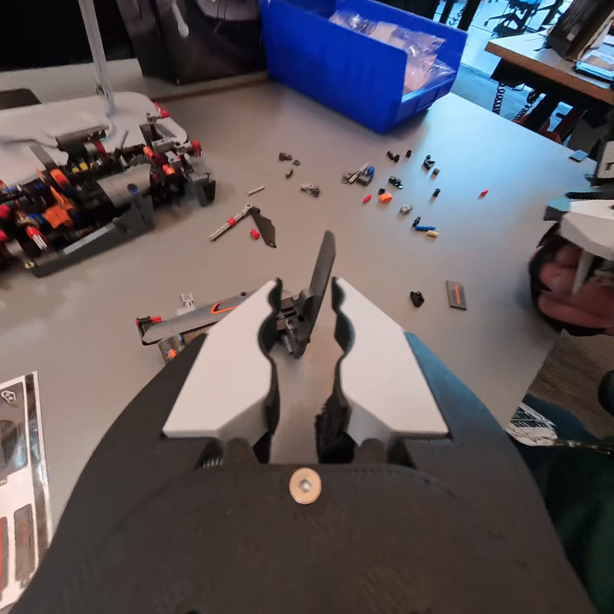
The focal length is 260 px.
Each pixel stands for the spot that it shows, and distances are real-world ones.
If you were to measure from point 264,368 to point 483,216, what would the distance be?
14.90 inches

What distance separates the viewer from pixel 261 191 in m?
0.310

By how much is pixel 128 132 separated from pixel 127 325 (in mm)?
288

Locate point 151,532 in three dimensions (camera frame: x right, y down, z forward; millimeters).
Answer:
(-26, 38, 43)

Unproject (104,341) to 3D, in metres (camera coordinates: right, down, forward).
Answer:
(-0.152, 0.026, 0.193)

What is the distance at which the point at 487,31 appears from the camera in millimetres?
3680

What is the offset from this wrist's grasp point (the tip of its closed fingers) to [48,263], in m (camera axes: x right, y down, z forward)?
(-0.212, -0.020, 0.059)

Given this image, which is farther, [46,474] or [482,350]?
[482,350]

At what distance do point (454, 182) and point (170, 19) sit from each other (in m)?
0.472

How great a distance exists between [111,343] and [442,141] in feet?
1.774

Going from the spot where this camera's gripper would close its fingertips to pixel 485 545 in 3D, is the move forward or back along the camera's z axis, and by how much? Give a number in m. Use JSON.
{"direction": "back", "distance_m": 0.110}

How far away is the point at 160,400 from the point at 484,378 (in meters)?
0.240

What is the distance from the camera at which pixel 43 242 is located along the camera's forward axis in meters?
0.203

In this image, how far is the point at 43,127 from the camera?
308mm

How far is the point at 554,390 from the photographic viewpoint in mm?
1023

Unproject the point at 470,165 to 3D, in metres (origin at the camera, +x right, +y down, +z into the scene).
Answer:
(0.257, -0.222, 0.404)

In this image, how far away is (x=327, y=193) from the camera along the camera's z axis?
0.323 metres

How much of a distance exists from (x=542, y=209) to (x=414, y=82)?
0.300m

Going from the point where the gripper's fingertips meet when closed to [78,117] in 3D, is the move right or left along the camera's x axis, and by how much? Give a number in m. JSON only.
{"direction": "left", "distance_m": 0.289}

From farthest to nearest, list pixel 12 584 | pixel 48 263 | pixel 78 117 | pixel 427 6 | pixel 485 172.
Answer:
pixel 427 6
pixel 485 172
pixel 78 117
pixel 48 263
pixel 12 584

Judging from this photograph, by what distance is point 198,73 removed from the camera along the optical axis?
43.3 cm

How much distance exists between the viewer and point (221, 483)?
4.9 cm

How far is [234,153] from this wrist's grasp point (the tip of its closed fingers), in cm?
28.6

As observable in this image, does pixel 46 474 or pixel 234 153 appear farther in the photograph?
pixel 234 153

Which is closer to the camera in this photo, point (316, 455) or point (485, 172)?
point (316, 455)

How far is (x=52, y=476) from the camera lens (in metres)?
0.149

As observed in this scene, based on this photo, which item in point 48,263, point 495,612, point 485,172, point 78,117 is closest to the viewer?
point 495,612
